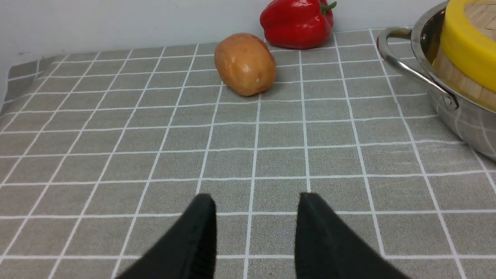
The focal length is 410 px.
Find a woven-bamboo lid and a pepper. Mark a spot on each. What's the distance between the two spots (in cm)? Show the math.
Woven-bamboo lid: at (489, 21), depth ≈ 31.7 cm
Pepper: at (296, 17), depth ≈ 48.1 cm
Gap in the image plane ≈ 13.7 cm
Depth gap = 48.1 − 31.7 = 16.4 cm
Total distance = √(gap in the image plane² + depth gap²) = √(13.7² + 16.4²) = 21.4 cm
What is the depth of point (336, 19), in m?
0.538
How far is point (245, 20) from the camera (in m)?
0.538
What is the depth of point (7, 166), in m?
0.378
